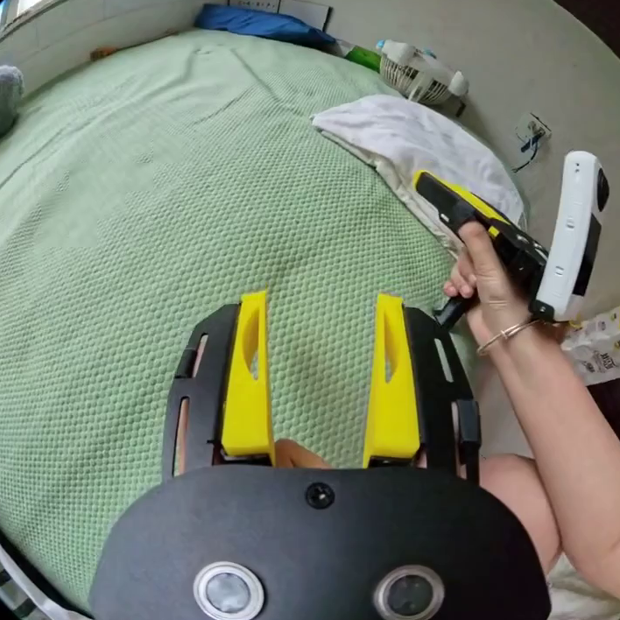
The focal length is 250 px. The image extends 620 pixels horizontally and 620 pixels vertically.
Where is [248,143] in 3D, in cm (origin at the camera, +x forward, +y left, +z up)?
(27.1, 8.2, 21.4)

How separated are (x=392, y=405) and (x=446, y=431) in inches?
0.76

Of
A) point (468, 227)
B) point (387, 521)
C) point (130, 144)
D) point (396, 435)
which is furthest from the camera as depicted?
point (130, 144)

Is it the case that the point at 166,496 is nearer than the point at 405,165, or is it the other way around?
the point at 166,496

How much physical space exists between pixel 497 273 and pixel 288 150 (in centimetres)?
27.9

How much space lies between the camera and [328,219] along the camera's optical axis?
25.9 centimetres

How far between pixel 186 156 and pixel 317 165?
0.539 ft

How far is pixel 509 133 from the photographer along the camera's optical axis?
528mm

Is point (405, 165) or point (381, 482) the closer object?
point (381, 482)

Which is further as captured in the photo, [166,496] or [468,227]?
[468,227]

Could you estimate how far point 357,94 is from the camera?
0.420m

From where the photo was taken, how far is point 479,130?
0.600m

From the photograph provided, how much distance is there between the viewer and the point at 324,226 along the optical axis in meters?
0.255

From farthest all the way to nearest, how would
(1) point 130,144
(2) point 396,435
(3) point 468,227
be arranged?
(1) point 130,144 → (3) point 468,227 → (2) point 396,435

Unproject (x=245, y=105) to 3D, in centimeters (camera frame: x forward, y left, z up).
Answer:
(30.7, 10.8, 32.5)

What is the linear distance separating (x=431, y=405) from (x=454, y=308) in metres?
0.182

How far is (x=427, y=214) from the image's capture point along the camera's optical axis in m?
0.288

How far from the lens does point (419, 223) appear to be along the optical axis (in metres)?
0.284

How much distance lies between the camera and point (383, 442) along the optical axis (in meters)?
0.063

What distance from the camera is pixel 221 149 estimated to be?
0.260 meters

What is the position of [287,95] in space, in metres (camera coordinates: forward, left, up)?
(0.349, 0.048, 0.392)

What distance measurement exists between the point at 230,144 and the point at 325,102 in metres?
0.240

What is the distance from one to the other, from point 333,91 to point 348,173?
0.307 meters
